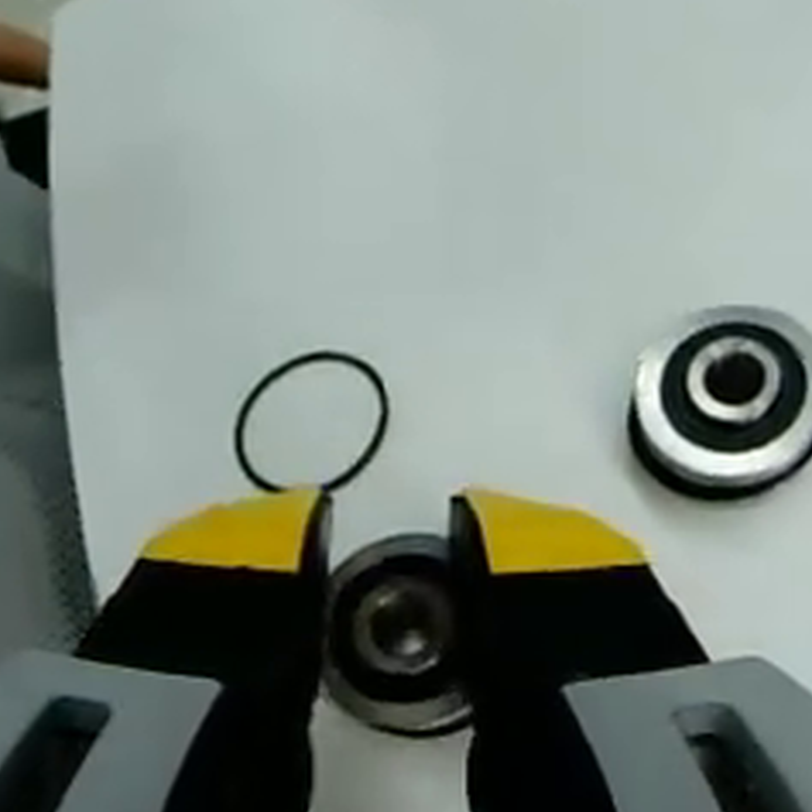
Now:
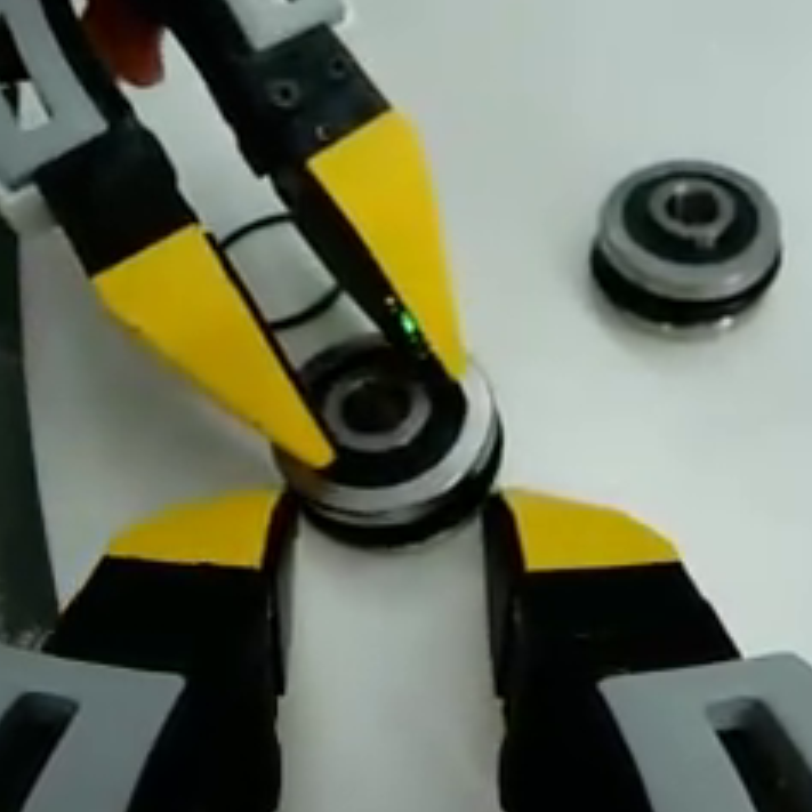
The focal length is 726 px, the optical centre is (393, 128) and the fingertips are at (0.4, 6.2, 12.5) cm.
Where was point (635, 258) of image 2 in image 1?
[671, 443]
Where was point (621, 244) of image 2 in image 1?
[657, 426]
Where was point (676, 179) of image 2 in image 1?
[717, 340]
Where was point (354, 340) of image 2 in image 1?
[379, 545]
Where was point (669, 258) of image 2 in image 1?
[710, 443]
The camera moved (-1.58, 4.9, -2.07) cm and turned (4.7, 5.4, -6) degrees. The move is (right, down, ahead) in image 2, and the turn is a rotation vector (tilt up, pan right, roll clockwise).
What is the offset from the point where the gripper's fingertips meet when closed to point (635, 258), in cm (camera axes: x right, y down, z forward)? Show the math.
In image 1: (671, 443)
Lens distortion: too large to triangulate
Depth by eye ≈ 14.4 cm
Right of the camera ≈ 5.1 cm
Down from the camera ≈ 2.7 cm
Offset = (right, down, depth) − fingertips = (5.1, 2.7, 14.4) − (0.4, 6.2, 12.5) = (4.7, -3.5, 1.9) cm
Between the fingers? no
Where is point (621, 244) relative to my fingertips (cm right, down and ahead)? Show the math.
In image 1: (657, 426)
Lens distortion: too large to triangulate
Depth by eye ≈ 14.7 cm
Right of the camera ≈ 4.8 cm
Down from the camera ≈ 2.5 cm
Offset = (right, down, depth) − fingertips = (4.8, 2.5, 14.7) − (0.4, 6.2, 12.5) = (4.4, -3.7, 2.2) cm
Between the fingers? no
